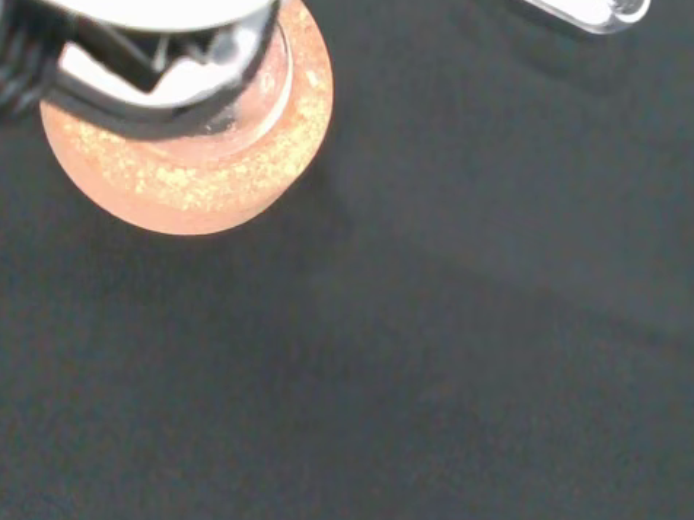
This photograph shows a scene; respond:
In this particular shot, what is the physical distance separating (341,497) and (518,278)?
0.306 feet

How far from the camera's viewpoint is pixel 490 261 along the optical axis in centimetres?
29.4

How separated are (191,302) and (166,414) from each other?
0.108ft

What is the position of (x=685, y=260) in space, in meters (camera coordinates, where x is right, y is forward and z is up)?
(0.121, 0.319, 0.000)

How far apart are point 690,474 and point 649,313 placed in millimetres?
56

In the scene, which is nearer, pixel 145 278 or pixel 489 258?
pixel 145 278

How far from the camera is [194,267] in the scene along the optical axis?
0.864 ft

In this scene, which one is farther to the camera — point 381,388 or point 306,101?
point 381,388

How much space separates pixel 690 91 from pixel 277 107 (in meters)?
0.172

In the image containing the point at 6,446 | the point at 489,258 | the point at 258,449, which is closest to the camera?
the point at 6,446

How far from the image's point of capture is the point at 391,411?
274 millimetres

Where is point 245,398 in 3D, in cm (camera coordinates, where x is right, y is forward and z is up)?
(-3.0, 26.1, -4.1)

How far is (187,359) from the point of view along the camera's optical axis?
25.8 centimetres

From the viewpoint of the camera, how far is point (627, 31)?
0.329m

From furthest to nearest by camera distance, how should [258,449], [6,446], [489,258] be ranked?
[489,258] → [258,449] → [6,446]

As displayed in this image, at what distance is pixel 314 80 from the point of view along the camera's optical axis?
25.4cm

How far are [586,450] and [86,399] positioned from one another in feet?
0.524

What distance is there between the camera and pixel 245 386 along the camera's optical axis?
0.261 m

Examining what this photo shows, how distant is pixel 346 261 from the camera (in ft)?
0.914

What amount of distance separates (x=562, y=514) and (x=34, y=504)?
0.161m

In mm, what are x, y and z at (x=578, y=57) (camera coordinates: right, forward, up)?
(82, 320, 72)

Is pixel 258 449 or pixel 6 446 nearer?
pixel 6 446

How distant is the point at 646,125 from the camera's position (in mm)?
324
